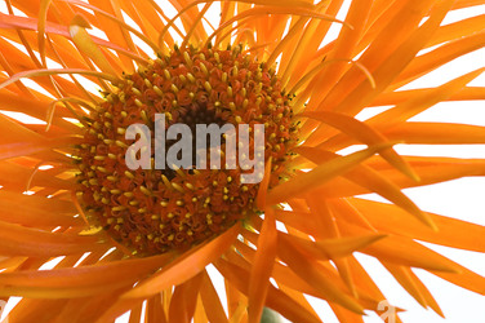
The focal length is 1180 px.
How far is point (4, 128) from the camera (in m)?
0.16
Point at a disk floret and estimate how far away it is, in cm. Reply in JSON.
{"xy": [170, 186], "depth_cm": 15.1}
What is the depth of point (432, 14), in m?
0.14
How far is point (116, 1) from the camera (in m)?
0.17
